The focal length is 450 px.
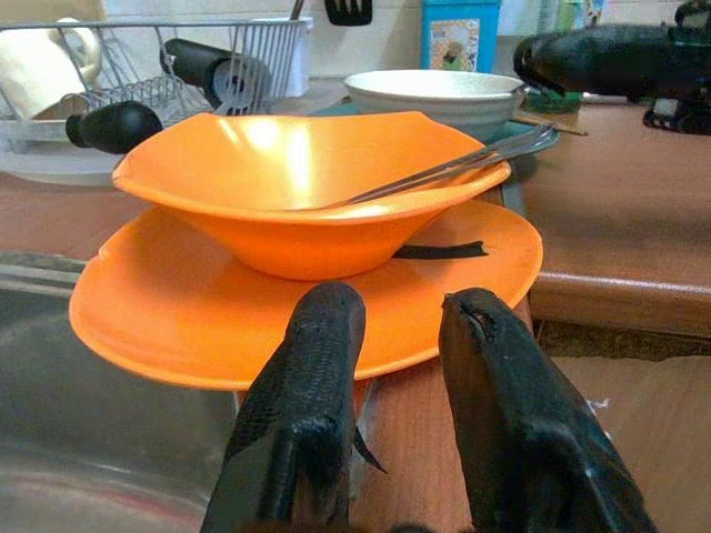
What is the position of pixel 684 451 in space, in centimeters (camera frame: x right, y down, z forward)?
(24.2, 13.7, 33.4)

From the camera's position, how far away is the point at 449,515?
0.432 ft

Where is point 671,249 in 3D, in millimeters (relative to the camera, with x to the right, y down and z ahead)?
(193, -12, 276)

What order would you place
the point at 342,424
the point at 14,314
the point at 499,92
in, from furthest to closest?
the point at 499,92 → the point at 14,314 → the point at 342,424

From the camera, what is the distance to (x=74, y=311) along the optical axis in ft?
0.55

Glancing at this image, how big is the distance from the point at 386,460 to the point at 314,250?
0.08m

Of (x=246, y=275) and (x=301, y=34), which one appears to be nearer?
(x=246, y=275)

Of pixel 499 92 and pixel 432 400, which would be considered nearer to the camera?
pixel 432 400

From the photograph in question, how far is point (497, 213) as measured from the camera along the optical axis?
10.65 inches

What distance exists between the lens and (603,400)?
32.3 centimetres

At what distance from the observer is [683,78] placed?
0.20m

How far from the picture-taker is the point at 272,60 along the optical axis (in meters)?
0.57

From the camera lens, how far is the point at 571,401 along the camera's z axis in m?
0.06

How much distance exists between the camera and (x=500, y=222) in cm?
26.4

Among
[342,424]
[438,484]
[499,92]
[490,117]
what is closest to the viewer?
[342,424]

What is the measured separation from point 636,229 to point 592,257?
59 mm

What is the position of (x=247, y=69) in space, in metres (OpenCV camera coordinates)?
(-0.130, -0.229, 0.516)

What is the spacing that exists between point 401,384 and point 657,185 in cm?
31.0

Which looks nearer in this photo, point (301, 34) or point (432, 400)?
point (432, 400)

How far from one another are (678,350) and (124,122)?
0.43m

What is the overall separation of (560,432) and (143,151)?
23.0 centimetres

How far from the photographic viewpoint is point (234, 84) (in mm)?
508

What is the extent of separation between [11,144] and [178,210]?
1.279ft
